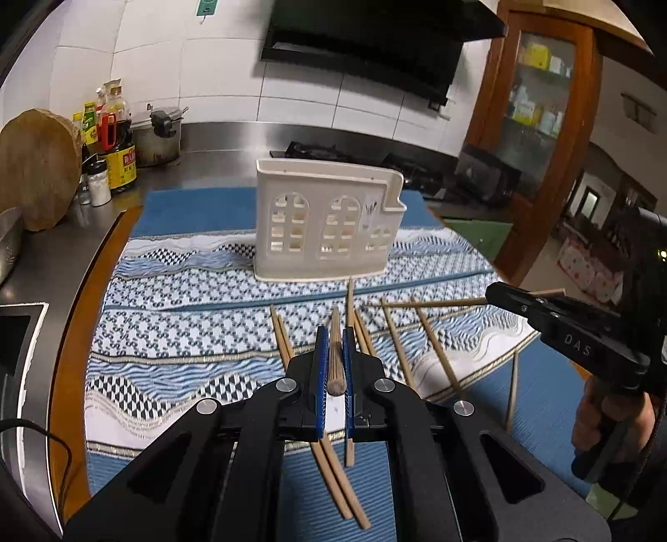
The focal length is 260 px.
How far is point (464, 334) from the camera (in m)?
0.317
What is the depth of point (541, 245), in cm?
110.3
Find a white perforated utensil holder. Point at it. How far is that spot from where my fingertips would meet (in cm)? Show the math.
Where the fingertips would meet: at (335, 336), depth ≈ 13.1 cm
White perforated utensil holder: at (327, 219), depth ≈ 29.0 cm
Ahead = object depth − fingertip depth = 29.0 − 13.1 = 15.9 cm
Right of the fingertips ≈ -0.9 cm
Down from the fingertips ≈ -9.2 cm
Straight-line distance = √(ahead² + right² + down²) = √(15.9² + (-0.9)² + (-9.2)²) = 18.4 cm
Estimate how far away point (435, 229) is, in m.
0.568
